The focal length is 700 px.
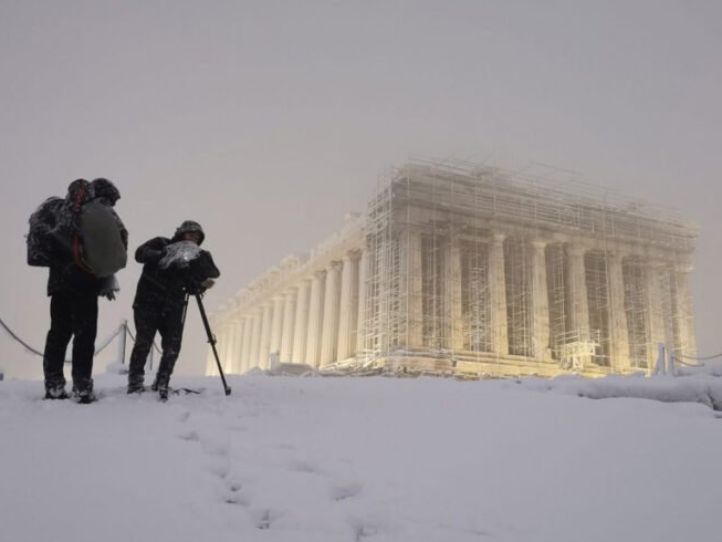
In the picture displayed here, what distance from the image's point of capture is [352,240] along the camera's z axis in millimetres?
38470

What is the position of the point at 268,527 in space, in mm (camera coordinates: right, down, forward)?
(-508, 1400, 3818)

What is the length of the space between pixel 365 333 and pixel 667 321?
58.7 feet

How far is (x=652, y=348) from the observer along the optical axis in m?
36.9

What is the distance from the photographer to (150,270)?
749 cm

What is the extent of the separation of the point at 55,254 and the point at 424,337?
27.8 metres

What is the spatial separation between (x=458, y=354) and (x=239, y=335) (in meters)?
32.4

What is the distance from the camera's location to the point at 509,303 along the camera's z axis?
122 ft

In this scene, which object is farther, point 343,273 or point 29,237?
point 343,273

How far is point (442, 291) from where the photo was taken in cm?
3487

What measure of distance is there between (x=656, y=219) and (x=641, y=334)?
6940 millimetres

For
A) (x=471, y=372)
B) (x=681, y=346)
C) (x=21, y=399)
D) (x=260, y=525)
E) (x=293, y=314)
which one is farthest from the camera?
(x=293, y=314)

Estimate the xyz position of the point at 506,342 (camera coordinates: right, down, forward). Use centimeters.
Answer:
(711, 347, 3398)

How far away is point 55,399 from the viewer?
6472mm

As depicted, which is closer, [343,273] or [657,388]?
[657,388]

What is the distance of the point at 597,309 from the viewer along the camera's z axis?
3875cm

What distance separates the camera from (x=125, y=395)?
708 cm

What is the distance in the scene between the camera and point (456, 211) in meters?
34.7

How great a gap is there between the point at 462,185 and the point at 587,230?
24.3 ft

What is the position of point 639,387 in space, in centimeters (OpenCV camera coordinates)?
(384, 161, 961)

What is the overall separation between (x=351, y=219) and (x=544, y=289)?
1167cm

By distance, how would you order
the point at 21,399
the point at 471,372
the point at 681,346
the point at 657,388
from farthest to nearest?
the point at 681,346 → the point at 471,372 → the point at 657,388 → the point at 21,399
